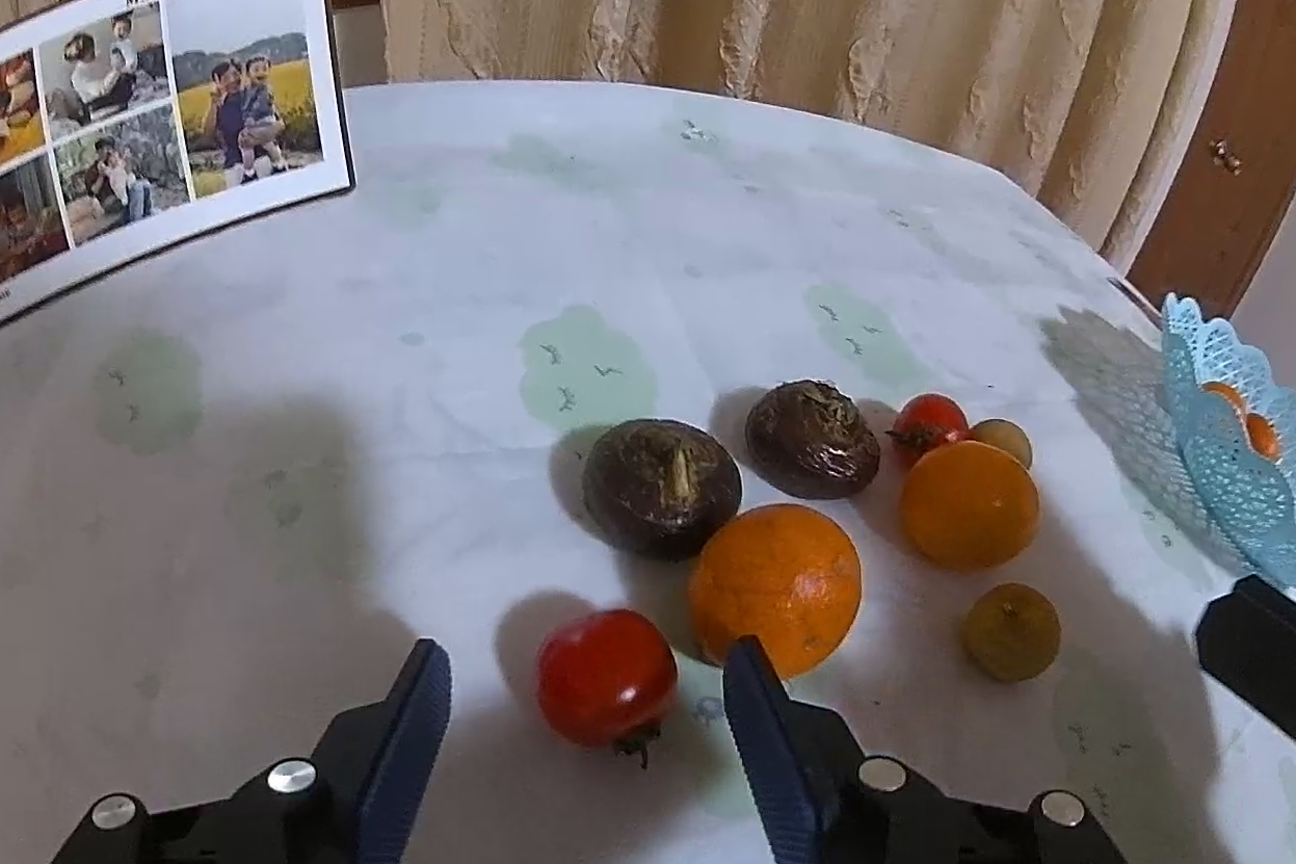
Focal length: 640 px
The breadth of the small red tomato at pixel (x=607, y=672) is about 27 mm.
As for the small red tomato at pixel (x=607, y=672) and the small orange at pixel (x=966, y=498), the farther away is the small orange.
